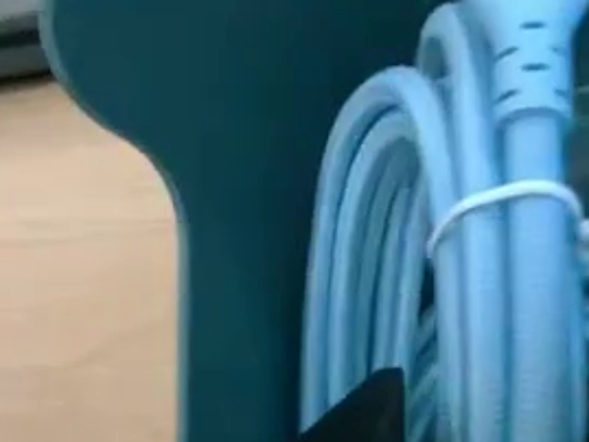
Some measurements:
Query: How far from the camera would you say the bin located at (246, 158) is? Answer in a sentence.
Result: The distance from the camera to the bin located at (246, 158) is 175 millimetres.
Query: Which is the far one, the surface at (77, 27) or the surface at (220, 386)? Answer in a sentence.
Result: Of the surface at (77, 27) and the surface at (220, 386), the more remote from the camera is the surface at (220, 386).
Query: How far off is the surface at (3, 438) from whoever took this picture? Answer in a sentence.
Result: Along the camera's viewing axis, the surface at (3, 438) is 281 millimetres out.
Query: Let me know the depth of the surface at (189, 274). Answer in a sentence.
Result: The surface at (189, 274) sits 164 millimetres from the camera.
